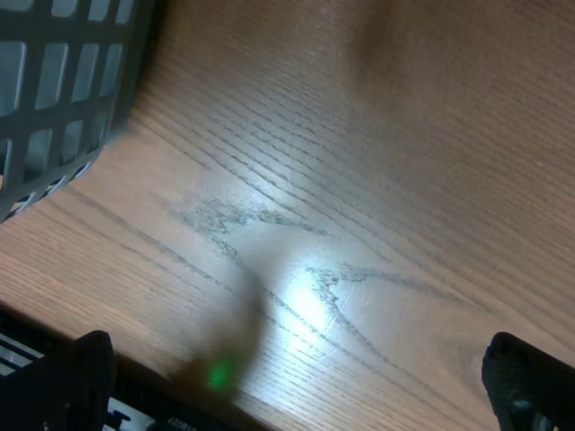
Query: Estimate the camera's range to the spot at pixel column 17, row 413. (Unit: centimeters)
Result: 7 centimeters
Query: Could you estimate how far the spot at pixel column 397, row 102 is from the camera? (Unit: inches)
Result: 9 inches
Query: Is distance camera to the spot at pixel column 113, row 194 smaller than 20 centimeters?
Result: no
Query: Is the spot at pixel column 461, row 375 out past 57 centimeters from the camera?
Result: no
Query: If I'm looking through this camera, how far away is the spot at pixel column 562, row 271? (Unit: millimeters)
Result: 239 millimeters
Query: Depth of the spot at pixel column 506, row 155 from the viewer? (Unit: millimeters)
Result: 222 millimeters
